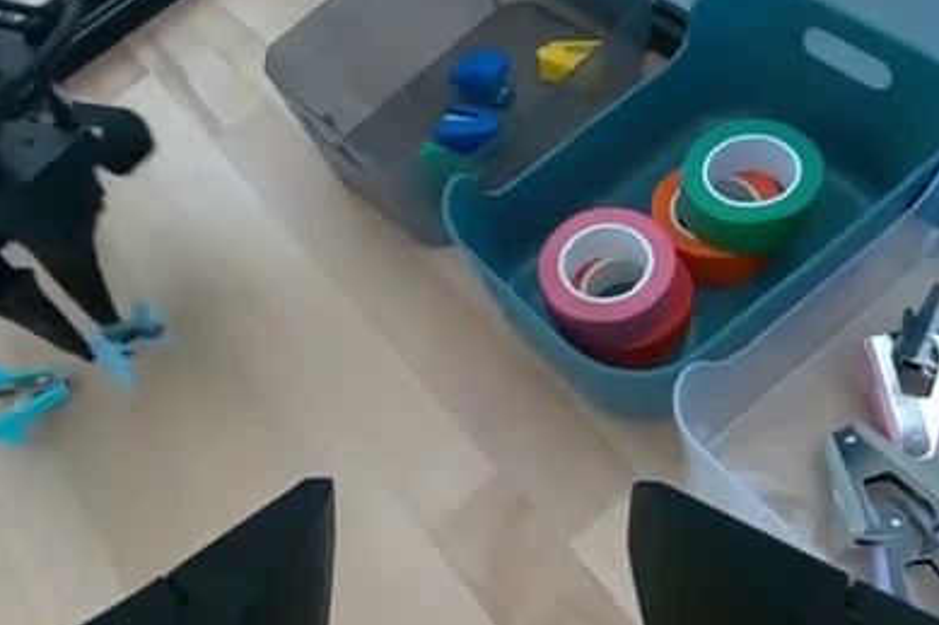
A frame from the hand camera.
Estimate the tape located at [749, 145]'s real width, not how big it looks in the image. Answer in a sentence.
It measures about 0.059 m.
